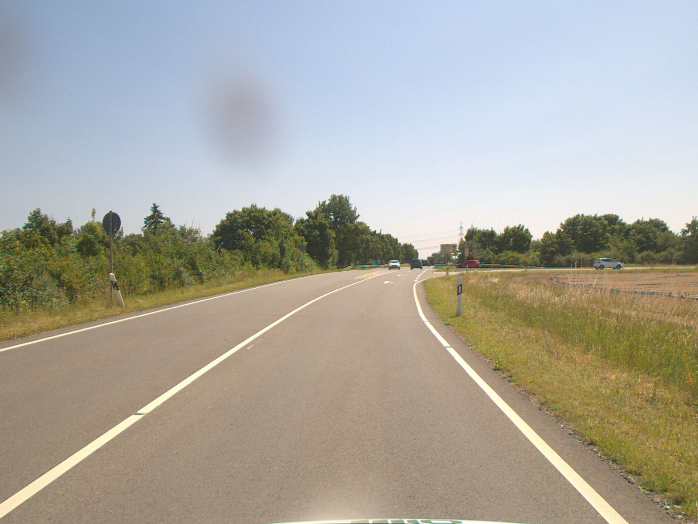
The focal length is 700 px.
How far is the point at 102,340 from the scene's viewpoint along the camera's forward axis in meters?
13.0

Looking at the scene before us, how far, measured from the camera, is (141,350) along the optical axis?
11624 mm

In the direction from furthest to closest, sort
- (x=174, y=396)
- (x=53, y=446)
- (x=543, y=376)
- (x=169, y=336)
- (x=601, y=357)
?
(x=169, y=336), (x=601, y=357), (x=543, y=376), (x=174, y=396), (x=53, y=446)

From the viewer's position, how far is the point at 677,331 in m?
11.3

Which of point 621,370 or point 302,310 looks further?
point 302,310

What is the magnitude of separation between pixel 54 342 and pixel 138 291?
17586 mm

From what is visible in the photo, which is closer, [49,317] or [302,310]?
[49,317]

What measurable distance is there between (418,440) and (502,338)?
27.7 ft

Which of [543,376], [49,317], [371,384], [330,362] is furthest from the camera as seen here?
[49,317]

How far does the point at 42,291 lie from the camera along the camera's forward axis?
20.4 m

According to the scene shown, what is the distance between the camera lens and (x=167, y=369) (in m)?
9.79

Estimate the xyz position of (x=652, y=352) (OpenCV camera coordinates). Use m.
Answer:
(4.43, 1.26, 10.16)

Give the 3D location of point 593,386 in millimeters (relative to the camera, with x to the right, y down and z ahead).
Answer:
(3098, 1505, 8855)

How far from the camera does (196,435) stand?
20.3ft

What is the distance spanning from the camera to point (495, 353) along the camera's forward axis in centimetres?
1168

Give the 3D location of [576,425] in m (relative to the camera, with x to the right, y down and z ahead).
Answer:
(2.20, 1.51, 6.75)

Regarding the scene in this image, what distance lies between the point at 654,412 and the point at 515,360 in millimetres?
3715

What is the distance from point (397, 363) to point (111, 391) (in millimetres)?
4219

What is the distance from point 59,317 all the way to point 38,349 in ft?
24.7

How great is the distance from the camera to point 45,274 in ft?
71.9

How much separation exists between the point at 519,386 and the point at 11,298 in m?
15.1

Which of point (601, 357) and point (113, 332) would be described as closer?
point (601, 357)

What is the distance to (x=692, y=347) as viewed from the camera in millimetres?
9392
